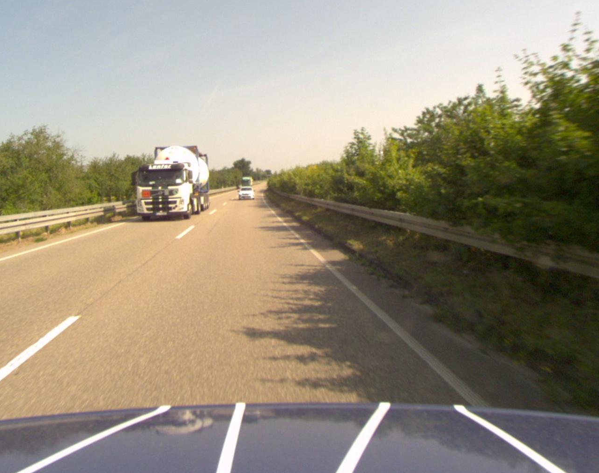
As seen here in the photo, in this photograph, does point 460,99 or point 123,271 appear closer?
point 123,271

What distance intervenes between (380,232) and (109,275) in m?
6.84

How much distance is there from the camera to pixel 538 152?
17.0 feet

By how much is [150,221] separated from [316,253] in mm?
12602

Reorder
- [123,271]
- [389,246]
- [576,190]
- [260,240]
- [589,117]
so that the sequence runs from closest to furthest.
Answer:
[576,190] → [589,117] → [123,271] → [389,246] → [260,240]

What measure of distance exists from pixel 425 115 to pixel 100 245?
35936 mm

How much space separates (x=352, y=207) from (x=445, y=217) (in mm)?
7896

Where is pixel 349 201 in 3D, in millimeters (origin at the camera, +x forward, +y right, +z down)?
(13387, 1404, -1123)

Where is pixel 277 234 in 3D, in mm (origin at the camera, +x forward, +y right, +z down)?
(14522, -871, -94)

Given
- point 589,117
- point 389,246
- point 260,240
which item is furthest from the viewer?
point 260,240

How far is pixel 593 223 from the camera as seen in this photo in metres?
4.09

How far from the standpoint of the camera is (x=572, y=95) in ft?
15.0

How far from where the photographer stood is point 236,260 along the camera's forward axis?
31.5 ft

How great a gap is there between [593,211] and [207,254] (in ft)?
25.8

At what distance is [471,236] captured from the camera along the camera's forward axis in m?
5.87

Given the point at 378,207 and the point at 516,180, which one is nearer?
the point at 516,180

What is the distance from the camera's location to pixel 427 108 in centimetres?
4091

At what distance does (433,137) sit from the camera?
3880 centimetres

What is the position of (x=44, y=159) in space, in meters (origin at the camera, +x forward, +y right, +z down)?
(45.64, -30.12, -8.90)

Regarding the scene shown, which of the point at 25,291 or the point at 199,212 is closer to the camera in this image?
the point at 25,291

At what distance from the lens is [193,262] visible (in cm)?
946

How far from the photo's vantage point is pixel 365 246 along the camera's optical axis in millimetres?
9893

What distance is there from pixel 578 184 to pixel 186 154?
21.8 metres
